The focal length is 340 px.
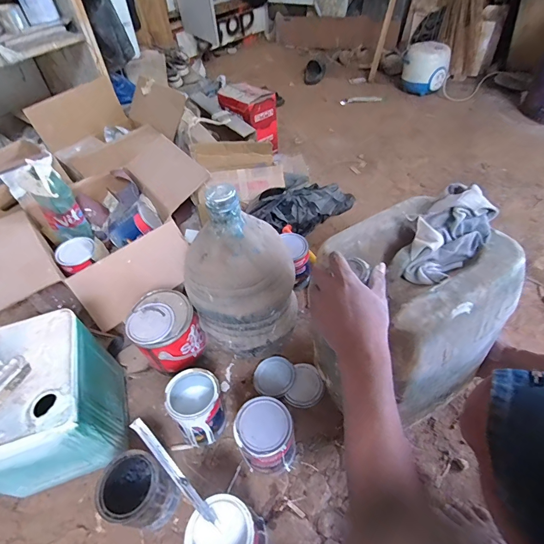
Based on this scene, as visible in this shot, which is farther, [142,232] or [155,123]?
[155,123]

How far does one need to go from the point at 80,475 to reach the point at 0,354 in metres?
0.29

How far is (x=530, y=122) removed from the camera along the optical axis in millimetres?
1473

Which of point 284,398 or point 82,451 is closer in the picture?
point 82,451

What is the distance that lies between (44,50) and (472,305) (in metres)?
1.54

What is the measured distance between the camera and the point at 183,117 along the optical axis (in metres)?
1.26

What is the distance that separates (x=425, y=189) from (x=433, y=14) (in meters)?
1.33

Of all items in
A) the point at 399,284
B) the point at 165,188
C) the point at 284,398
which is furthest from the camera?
the point at 165,188

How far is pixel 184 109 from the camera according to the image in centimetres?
126.4

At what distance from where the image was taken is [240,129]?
1.25m

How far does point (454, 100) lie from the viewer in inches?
67.01

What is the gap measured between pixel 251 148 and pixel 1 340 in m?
0.86

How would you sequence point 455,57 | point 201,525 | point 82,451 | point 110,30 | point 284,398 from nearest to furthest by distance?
1. point 201,525
2. point 82,451
3. point 284,398
4. point 110,30
5. point 455,57

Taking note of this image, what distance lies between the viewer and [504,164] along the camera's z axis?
1.33 metres

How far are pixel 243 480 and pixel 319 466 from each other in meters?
0.16

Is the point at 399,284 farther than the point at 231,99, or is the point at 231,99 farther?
the point at 231,99

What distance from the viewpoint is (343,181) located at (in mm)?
1340

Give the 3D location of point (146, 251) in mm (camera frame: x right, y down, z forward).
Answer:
(-341, -56, 939)

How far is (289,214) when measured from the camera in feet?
3.53

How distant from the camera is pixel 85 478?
0.72 m

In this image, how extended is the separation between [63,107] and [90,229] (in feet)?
1.92

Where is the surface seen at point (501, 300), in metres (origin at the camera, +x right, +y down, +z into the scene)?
(0.308, 0.039, 0.462)

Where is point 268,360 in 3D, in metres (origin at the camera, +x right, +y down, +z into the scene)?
(-0.008, 0.216, 0.843)
